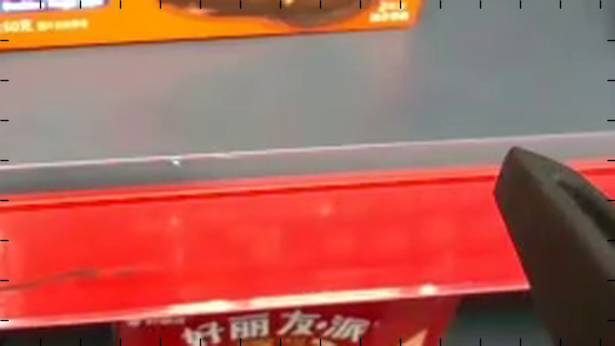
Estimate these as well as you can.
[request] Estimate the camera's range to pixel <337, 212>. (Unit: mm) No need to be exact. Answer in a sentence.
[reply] In this image, the depth of pixel <337, 212> is roughly 250 millimeters.
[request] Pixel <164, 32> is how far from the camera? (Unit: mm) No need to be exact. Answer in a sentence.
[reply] Measured from the camera, pixel <164, 32> is 279 millimeters away.
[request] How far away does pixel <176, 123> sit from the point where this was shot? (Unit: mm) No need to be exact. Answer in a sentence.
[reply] The depth at pixel <176, 123> is 253 millimeters.
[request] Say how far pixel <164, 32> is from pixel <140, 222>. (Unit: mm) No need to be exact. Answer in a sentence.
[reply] Pixel <164, 32> and pixel <140, 222> sit about 80 millimeters from each other.
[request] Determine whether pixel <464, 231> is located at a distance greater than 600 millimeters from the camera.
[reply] No
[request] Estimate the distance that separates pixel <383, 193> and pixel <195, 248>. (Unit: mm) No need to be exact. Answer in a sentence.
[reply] Going straight from pixel <383, 193> to pixel <195, 248> covers 60 millimeters.
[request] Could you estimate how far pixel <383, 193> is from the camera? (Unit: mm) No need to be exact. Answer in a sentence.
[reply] Measured from the camera, pixel <383, 193> is 253 millimeters away.
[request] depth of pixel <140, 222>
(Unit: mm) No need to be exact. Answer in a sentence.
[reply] Pixel <140, 222> is at a depth of 233 millimeters.
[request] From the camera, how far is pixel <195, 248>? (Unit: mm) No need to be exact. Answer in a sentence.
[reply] The distance from the camera to pixel <195, 248> comes out to 241 millimeters.
